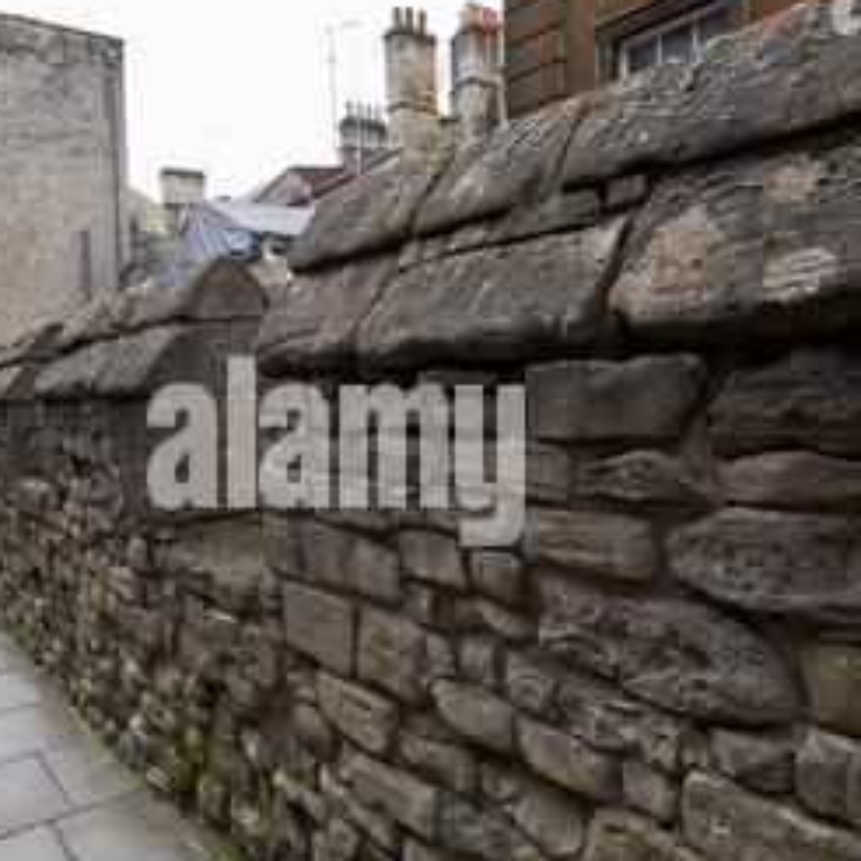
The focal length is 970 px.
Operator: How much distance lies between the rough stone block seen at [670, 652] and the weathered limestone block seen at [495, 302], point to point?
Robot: about 0.58 m
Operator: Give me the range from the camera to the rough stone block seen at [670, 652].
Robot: about 1.32 m
